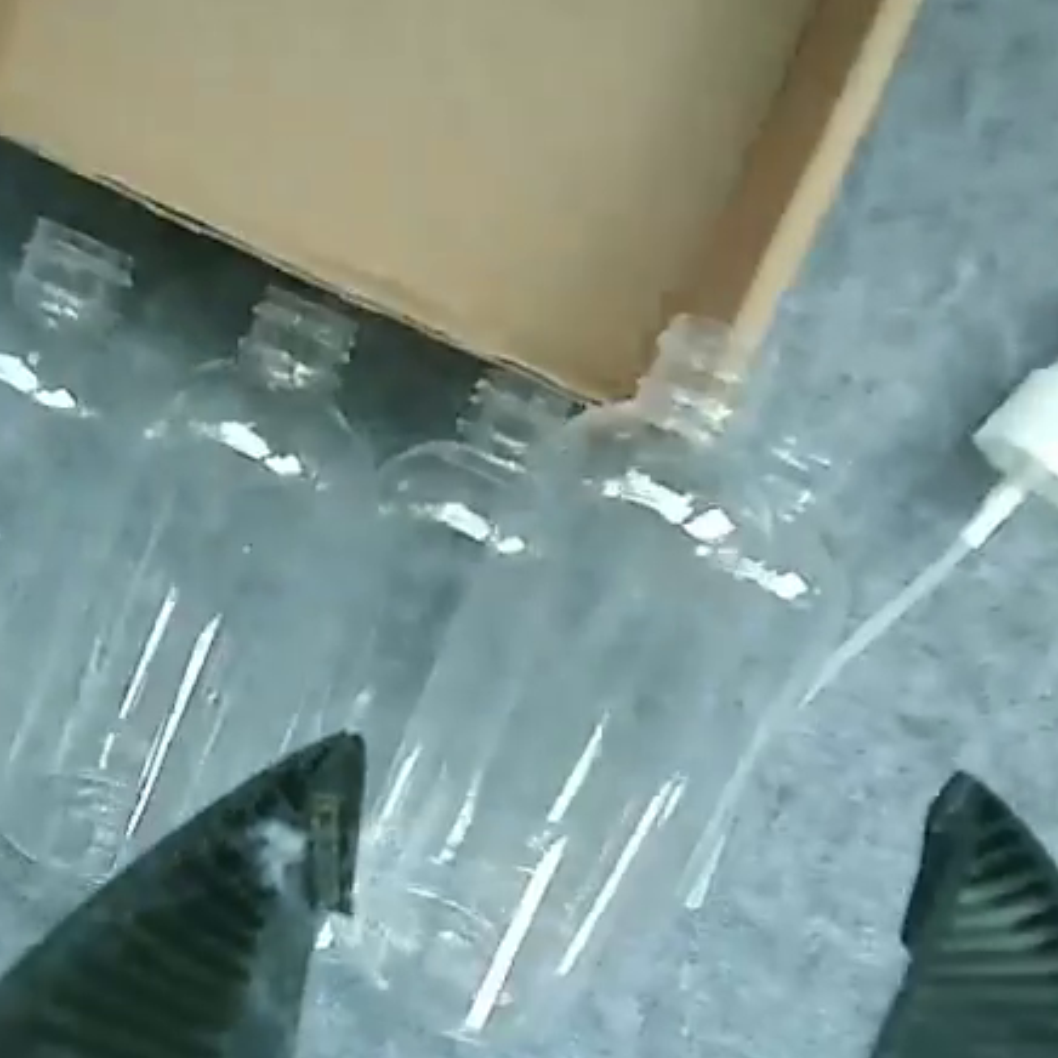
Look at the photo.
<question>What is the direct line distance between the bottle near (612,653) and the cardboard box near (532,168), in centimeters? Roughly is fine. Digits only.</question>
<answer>10</answer>
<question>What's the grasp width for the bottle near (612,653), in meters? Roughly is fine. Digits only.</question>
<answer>0.07</answer>
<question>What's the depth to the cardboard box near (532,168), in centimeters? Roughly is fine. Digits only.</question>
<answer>21</answer>
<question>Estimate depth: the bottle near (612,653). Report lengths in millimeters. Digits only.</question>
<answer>227</answer>
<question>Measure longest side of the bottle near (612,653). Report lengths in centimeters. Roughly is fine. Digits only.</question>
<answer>14</answer>
